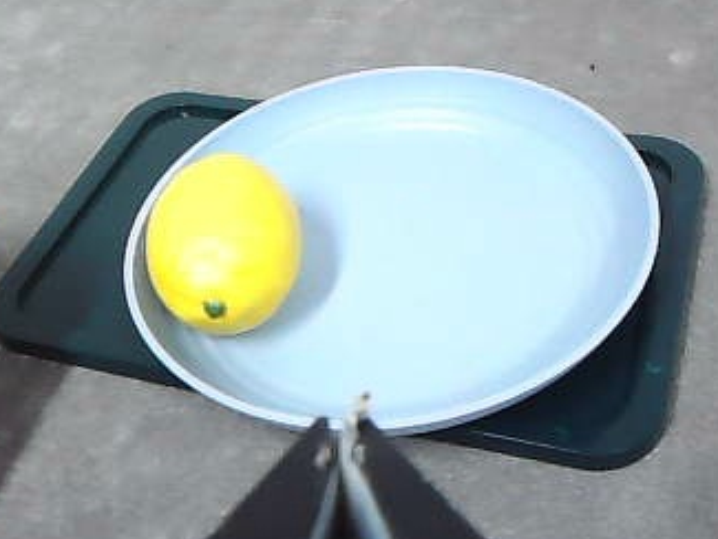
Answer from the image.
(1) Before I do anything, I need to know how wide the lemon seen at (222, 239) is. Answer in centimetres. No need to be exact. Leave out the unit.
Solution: 6
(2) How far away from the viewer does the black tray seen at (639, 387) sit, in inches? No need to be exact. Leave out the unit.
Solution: 13
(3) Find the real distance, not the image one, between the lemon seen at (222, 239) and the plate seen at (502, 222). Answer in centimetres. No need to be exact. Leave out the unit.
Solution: 12
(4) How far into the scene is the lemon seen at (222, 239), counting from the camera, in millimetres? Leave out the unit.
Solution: 341
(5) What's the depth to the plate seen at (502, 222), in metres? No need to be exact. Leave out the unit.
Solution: 0.39
